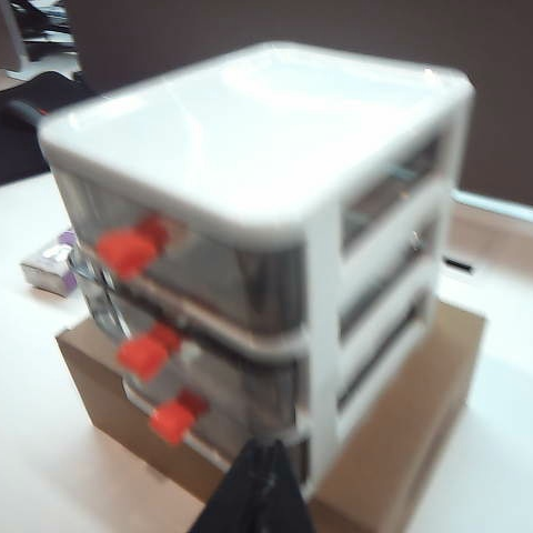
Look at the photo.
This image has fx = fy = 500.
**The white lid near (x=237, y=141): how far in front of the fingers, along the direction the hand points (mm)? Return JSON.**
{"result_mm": 135}

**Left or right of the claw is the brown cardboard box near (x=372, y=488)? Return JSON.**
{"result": "right"}

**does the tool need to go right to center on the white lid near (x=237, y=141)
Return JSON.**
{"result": false}

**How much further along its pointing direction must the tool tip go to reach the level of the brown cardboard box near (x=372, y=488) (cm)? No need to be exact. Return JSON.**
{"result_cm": 10}

